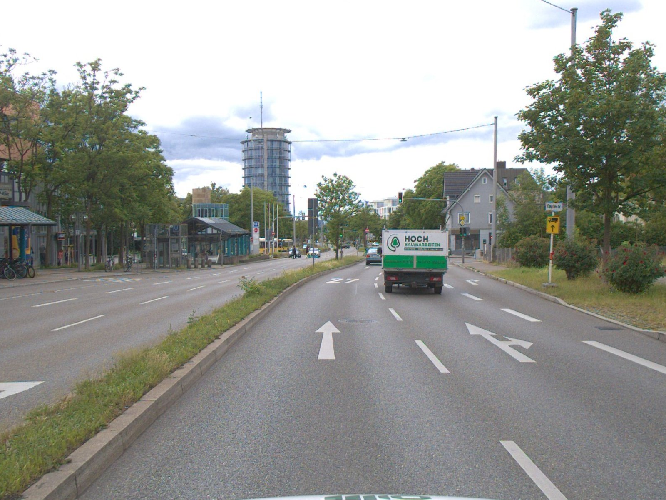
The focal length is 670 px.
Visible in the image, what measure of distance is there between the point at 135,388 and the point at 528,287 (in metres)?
20.5

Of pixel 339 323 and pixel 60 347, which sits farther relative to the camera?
pixel 339 323

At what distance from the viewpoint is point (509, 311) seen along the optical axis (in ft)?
53.6

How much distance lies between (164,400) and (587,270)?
23415 millimetres

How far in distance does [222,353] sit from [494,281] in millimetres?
23429

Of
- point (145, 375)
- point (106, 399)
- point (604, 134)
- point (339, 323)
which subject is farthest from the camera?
point (604, 134)

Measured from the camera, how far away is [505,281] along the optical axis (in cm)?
3022

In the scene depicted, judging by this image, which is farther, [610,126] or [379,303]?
[610,126]

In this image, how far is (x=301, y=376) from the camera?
26.7ft

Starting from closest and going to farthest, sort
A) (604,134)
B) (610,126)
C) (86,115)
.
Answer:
(604,134) → (610,126) → (86,115)

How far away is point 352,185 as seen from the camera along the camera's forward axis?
188 ft

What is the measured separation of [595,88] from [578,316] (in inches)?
451

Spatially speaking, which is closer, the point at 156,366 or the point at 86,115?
the point at 156,366

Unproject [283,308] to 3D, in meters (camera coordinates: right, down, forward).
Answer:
(-1.24, 1.40, 16.90)

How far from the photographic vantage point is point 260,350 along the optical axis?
33.1 feet

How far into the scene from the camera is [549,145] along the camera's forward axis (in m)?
24.3

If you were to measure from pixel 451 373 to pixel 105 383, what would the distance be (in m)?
4.10

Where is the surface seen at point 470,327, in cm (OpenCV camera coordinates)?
(271, 145, 1315)

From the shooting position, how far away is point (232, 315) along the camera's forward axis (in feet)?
41.4

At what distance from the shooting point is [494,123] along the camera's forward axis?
181 feet

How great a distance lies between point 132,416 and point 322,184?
51.9 meters

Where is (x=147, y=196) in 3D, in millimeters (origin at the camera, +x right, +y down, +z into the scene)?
(-15351, -4253, 55841)

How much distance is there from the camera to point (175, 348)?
28.0 feet
